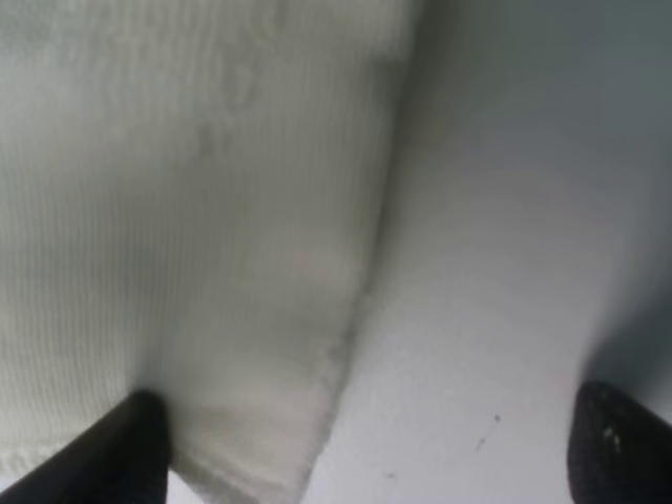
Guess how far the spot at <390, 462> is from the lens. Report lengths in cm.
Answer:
~12.6cm
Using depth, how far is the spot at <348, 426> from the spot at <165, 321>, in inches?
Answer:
~1.6in
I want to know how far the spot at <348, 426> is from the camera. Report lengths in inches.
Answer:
~4.8in
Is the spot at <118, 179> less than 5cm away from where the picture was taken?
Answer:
No
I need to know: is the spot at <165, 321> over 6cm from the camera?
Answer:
Yes
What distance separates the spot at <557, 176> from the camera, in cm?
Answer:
~10.4cm
